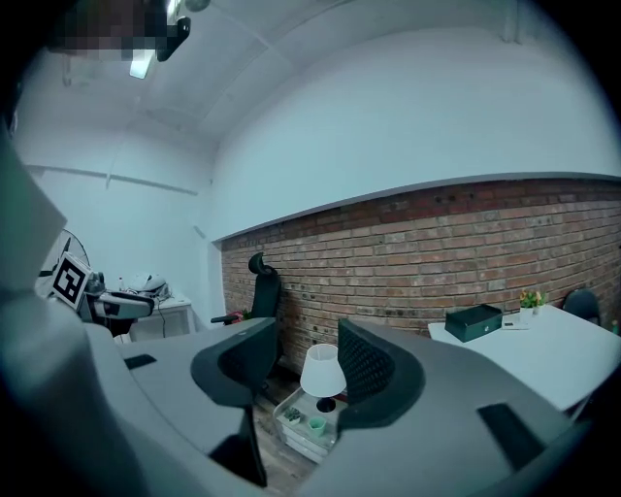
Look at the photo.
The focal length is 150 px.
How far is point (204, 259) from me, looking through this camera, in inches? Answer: I'd say 71.7 inches.
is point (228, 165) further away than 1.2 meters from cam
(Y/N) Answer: Y.
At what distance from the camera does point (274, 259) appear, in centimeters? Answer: Approximately 128.3 centimeters.
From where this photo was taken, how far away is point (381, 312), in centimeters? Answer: Approximately 75.9 centimeters.
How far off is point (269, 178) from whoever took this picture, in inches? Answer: It's 45.3 inches away.
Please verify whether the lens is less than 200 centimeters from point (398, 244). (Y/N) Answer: Y.
